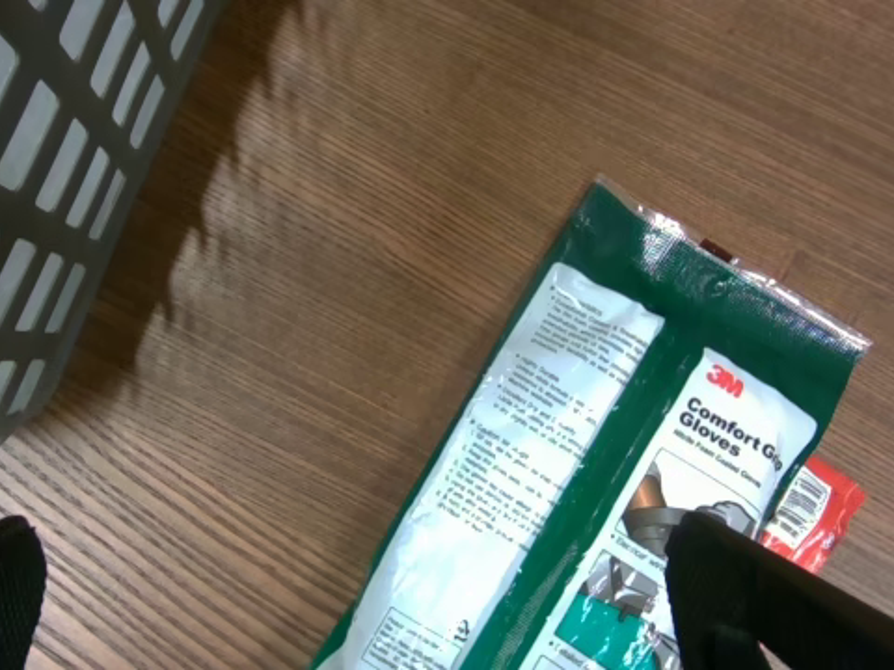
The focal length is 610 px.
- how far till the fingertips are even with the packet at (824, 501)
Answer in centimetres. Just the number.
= 12.7
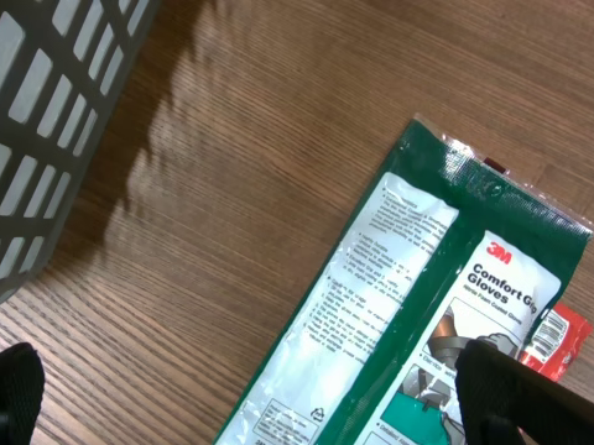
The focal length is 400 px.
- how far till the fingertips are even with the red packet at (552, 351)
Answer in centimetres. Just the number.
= 11.8
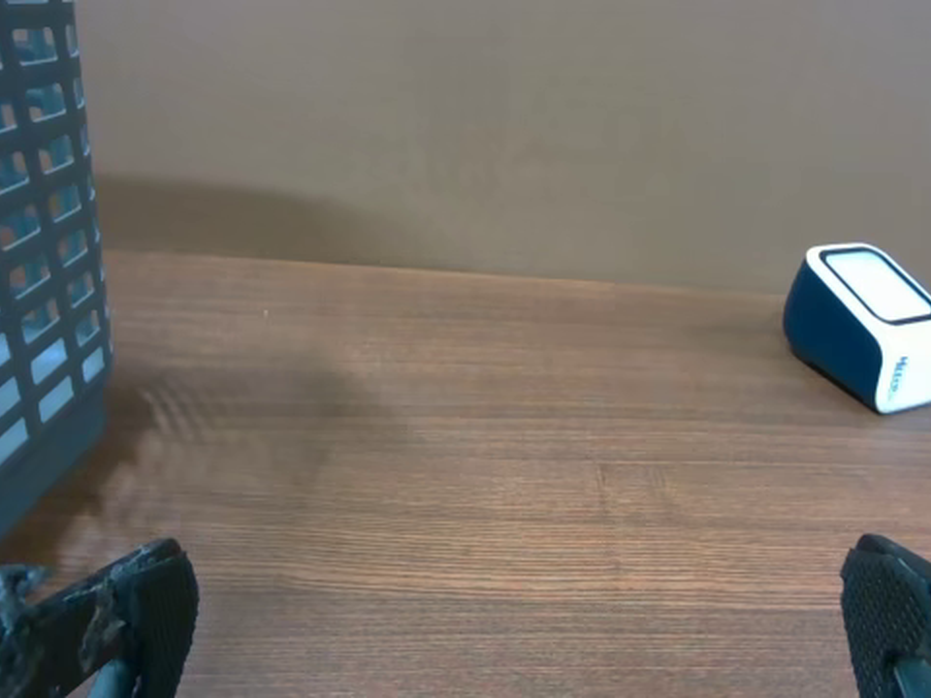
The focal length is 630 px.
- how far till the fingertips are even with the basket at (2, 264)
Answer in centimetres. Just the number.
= 18.0
